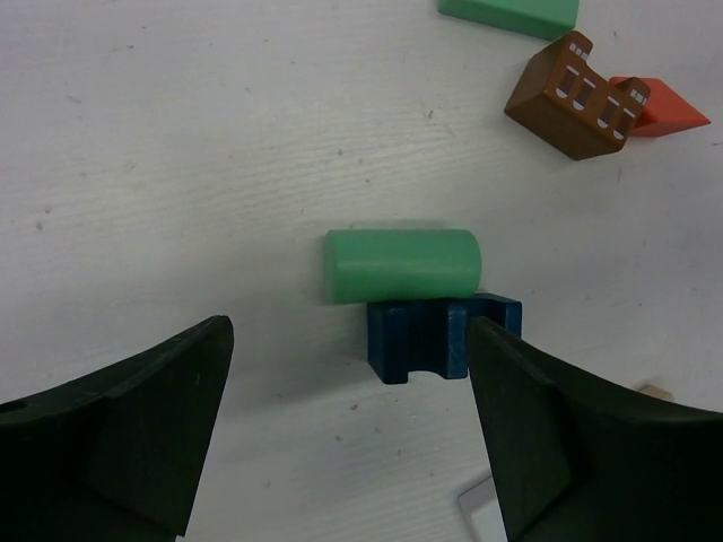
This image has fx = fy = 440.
Question: If you flipped this picture across its vertical axis, on which side of the brown arch block seen at (575, 97) would the blue notched block seen at (441, 337) be: left or right?
Answer: Right.

Question: Which way does the red block seen at (667, 107) slide in the picture if it's pulled toward the blue notched block seen at (441, 337), right or left?
Answer: Left.

Question: With image rows numbered from the top starting at zero, is the row number of the brown arch block seen at (575, 97) smaller than that of the green cylinder seen at (402, 263)?
Answer: Yes.

Question: If the arm must stay on the far side of the brown arch block seen at (575, 97) from the green cylinder seen at (402, 263), which side of the brown arch block seen at (575, 97) should it be on, right or left?
Answer: Right.

Question: Which gripper side, left or right, should face the red block seen at (667, 107) for a sideways push, as the camera sees it?
Answer: Right.

Question: If this picture were rotated 90 degrees counterclockwise, which of the blue notched block seen at (441, 337) or the red block seen at (667, 107) would be further left?
Answer: The red block.

